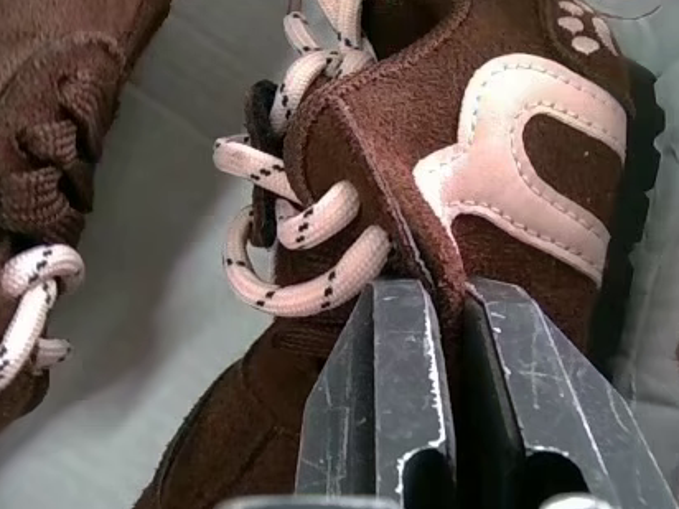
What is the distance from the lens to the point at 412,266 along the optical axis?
9.3 cm

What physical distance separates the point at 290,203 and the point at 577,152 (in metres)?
0.05

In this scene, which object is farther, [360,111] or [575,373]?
[360,111]

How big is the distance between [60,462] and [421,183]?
94mm

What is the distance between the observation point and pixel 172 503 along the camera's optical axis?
4.41 inches

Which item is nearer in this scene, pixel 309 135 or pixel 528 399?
pixel 528 399

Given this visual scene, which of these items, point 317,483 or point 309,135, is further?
point 309,135

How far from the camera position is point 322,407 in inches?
2.78

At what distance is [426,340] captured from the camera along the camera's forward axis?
0.241ft

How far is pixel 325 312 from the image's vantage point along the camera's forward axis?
0.10m

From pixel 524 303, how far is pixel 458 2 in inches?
2.33

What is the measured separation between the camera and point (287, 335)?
4.28 inches

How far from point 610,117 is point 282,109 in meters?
0.06

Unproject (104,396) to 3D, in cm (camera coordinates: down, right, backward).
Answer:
(3.0, -4.9, -14.0)

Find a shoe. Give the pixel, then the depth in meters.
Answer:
(498, 188), 0.110 meters

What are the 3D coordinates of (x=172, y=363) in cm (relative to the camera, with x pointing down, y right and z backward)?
(2.4, -3.6, -14.4)

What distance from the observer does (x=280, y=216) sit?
0.11 metres

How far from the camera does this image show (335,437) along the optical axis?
0.07 m
